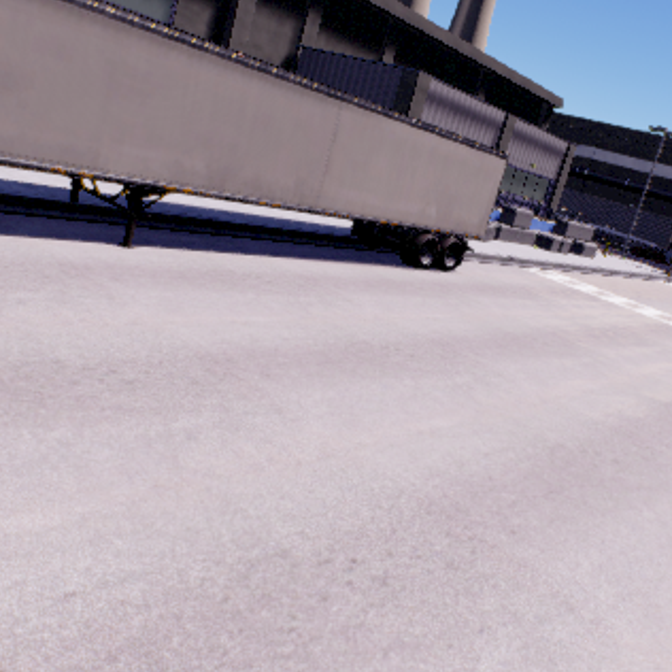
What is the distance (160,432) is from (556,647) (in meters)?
3.99

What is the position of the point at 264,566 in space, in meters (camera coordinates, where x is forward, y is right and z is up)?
(5.23, -0.48, -1.67)

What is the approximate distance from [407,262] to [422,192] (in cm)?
229

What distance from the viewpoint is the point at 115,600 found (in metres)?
4.61

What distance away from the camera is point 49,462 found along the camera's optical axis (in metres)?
5.94

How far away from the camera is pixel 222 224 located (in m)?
17.3

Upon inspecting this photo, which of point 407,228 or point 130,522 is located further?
point 407,228

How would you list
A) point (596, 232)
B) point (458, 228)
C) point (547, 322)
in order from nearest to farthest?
point (547, 322)
point (458, 228)
point (596, 232)

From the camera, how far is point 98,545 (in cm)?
508

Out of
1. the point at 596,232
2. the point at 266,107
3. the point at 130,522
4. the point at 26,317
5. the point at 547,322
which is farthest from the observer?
the point at 596,232

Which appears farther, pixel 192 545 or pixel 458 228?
pixel 458 228

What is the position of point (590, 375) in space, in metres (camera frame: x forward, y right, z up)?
(13.16, 5.17, -0.77)

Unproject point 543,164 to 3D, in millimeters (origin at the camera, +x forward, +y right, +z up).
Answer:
(39549, 12760, 10511)

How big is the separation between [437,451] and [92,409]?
3648mm

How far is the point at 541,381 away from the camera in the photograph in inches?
465

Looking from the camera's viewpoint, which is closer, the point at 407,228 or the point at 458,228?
the point at 407,228

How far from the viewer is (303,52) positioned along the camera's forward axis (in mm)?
34163

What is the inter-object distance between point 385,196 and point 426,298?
3.13 metres

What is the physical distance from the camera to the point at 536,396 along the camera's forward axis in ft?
35.7

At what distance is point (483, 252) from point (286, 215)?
9438mm

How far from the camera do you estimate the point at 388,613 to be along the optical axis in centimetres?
501

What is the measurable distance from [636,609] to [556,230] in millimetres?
36637

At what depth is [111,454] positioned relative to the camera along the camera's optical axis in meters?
6.27
